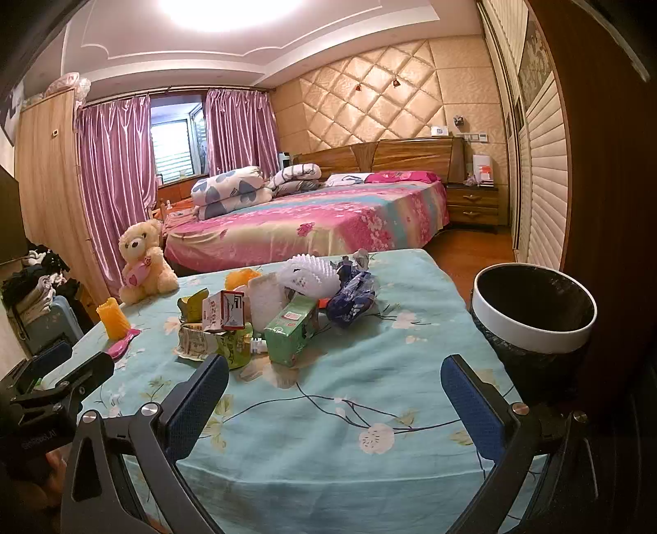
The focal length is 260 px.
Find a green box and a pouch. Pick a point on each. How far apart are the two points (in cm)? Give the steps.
Green box: at (292, 333), depth ≈ 25.6 cm
Pouch: at (210, 341), depth ≈ 28.1 cm
Offset in the image plane ≈ 11.1 cm
Depth offset = 28.1 - 25.6 = 2.5 cm
Distance = sqrt(offset in the image plane^2 + depth offset^2) = sqrt(11.1^2 + 2.5^2) = 11.4 cm
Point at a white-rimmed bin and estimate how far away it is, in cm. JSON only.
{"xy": [534, 321], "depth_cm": 32.6}
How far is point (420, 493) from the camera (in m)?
0.120
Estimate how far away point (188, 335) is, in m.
0.298
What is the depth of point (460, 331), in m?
0.269
